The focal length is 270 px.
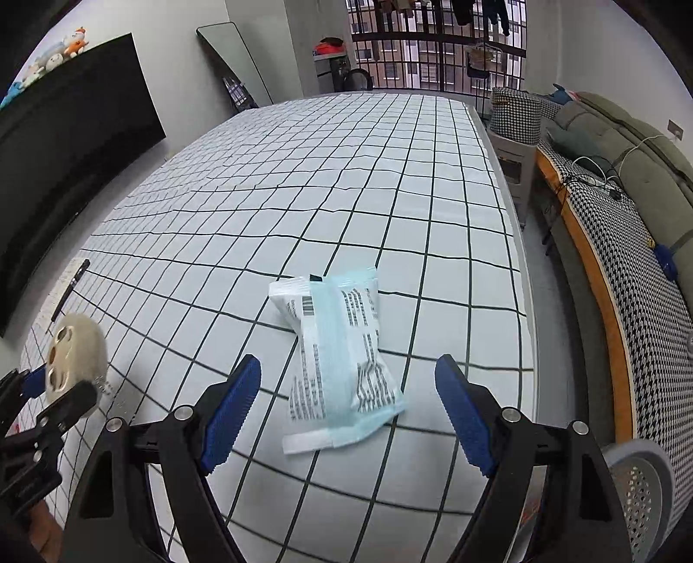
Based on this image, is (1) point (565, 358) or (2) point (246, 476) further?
(1) point (565, 358)

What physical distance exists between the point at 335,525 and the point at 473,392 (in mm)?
107

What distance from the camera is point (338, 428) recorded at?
0.411 ft

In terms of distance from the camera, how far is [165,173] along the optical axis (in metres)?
0.497

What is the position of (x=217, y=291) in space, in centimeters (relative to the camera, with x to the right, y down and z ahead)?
(-11.7, -0.4, 22.0)

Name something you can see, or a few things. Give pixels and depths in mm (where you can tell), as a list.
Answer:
- perforated grey bin [640,490]
- sofa [627,182]
- pale blue-and-white wrapper [340,355]: 133 mm

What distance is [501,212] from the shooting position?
240mm

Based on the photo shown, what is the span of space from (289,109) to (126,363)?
2.551 feet

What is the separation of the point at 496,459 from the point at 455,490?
84 millimetres

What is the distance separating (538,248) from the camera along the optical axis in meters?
1.157

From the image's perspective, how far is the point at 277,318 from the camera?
0.195 metres

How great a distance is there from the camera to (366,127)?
0.435 m

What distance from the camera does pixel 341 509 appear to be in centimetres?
11.2

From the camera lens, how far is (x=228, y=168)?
0.401 meters

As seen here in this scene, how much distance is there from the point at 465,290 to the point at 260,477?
192 mm

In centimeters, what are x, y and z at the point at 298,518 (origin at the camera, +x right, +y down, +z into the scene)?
(-2.8, 12.5, 11.0)

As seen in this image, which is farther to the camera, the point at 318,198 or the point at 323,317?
the point at 318,198

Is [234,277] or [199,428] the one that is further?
[234,277]
